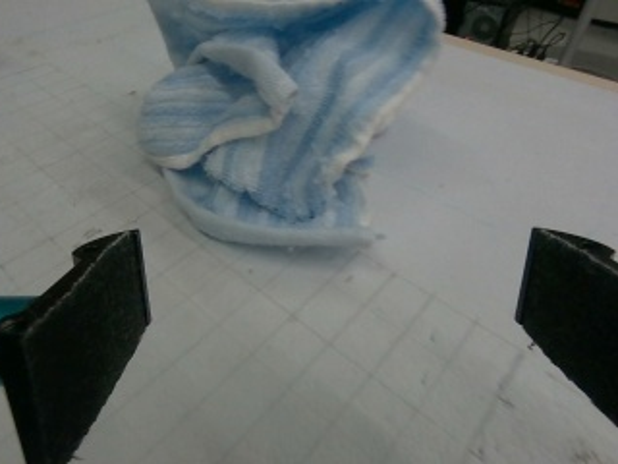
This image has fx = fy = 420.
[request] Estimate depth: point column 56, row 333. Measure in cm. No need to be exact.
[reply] around 6 centimeters
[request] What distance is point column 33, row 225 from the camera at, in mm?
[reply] around 203 millimeters
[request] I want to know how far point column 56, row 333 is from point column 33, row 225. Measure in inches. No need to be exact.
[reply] around 7 inches
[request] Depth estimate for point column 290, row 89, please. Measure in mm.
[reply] around 172 millimeters
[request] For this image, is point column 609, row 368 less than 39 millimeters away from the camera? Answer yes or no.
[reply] no
